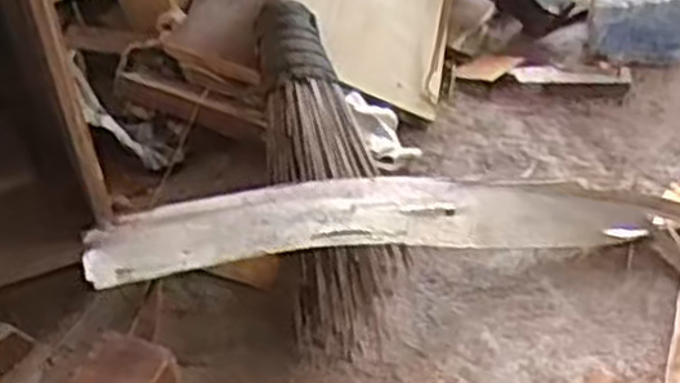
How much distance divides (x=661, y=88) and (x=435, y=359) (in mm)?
464

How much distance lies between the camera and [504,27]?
115.4 cm

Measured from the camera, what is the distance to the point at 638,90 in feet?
3.46

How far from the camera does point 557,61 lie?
1.08 metres

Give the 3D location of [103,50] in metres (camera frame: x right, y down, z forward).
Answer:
(-0.270, -0.161, 1.121)

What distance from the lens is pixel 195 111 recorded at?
98.7cm

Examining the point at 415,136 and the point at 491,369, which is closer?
the point at 491,369

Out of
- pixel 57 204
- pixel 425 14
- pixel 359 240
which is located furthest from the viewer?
pixel 425 14

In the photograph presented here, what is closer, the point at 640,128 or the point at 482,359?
the point at 482,359

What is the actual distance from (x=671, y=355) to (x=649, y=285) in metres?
0.08

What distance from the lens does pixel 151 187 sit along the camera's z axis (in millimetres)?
961

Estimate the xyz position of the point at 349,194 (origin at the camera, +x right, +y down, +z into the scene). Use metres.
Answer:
(0.009, 0.002, 0.793)

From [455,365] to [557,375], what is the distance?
87 mm

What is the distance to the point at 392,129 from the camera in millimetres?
978

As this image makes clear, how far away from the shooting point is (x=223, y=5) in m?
1.13

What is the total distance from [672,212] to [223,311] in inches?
16.75

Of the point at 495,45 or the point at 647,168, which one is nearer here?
the point at 647,168

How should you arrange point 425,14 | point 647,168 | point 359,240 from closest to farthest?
point 359,240, point 647,168, point 425,14

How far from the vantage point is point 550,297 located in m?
0.85

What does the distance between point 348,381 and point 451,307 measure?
122 mm

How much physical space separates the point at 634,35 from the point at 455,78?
0.707 ft

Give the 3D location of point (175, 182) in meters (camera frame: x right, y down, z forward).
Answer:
(-0.165, -0.009, 0.971)

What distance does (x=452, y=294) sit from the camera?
0.86m
